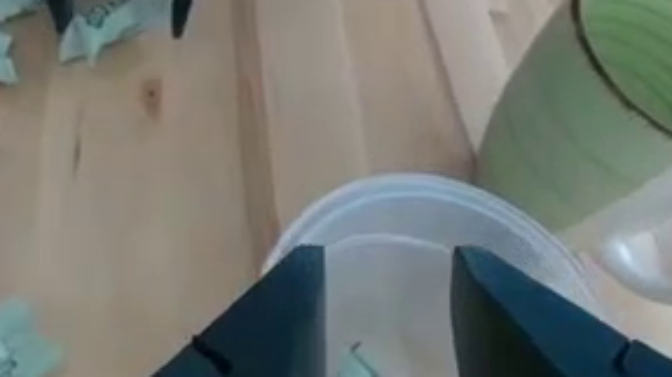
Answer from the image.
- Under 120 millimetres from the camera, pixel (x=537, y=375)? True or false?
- true
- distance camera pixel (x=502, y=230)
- 225 millimetres
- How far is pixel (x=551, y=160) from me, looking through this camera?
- 276 millimetres
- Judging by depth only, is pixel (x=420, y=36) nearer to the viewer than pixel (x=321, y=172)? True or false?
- false
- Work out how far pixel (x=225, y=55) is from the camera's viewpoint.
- 332 millimetres
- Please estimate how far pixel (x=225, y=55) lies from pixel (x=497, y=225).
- 160 millimetres
